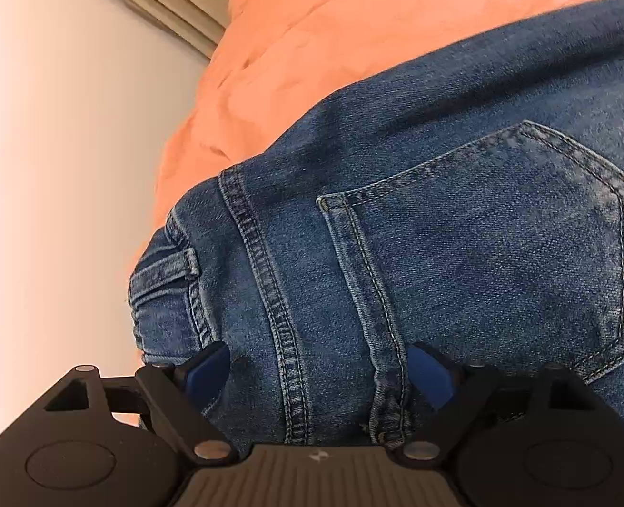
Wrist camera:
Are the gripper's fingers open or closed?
They are open.
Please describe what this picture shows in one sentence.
A pair of blue jeans lies on an orange fabric surface beside a pale wall, with the dark fingers of a gripper visible at the bottom of the view.
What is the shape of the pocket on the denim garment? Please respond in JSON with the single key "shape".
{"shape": "pentagon"}
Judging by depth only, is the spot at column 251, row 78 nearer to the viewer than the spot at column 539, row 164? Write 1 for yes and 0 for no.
0
